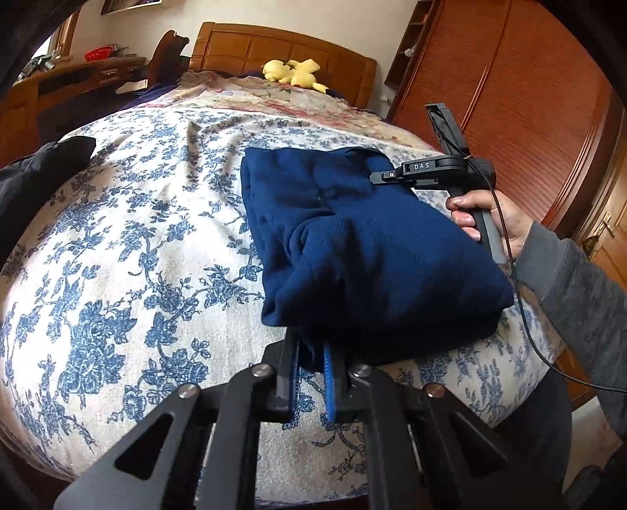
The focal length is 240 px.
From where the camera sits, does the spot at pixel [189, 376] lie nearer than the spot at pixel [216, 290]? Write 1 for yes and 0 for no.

1

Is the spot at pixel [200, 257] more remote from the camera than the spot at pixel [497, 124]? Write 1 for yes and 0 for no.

0

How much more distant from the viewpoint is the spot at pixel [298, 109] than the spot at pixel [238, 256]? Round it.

80 cm

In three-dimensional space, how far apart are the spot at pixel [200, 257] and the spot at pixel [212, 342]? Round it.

8 cm

